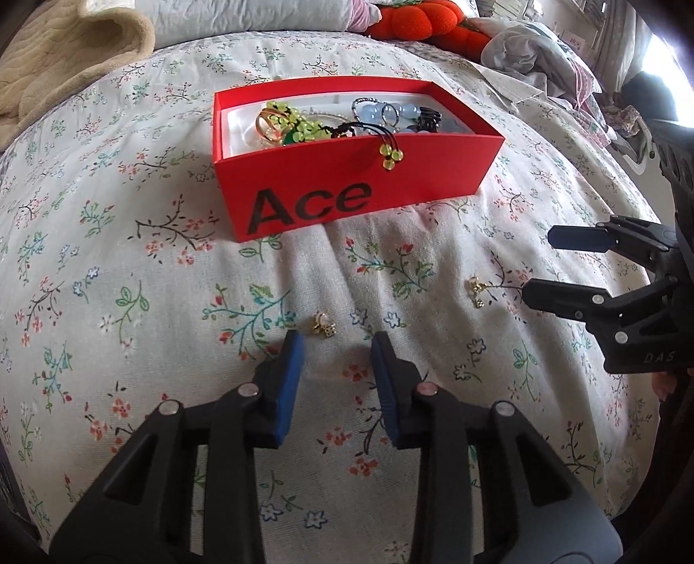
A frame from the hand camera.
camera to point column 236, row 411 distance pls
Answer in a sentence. Point column 236, row 411 lies at roughly 63 mm from the camera.
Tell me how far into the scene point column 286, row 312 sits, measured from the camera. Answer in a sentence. The camera is separated from point column 286, row 312 by 123 mm.
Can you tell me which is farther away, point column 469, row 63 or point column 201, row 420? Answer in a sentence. Of point column 469, row 63 and point column 201, row 420, the more distant from the viewpoint is point column 469, row 63.
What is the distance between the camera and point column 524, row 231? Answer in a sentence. In this image, the depth of point column 524, row 231 is roughly 174 mm.
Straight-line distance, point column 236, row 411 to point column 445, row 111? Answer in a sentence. The Euclidean distance from point column 236, row 411 to point column 445, row 111 measures 229 mm.
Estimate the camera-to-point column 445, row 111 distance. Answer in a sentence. Point column 445, row 111 sits 171 mm from the camera.
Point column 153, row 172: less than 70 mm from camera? no
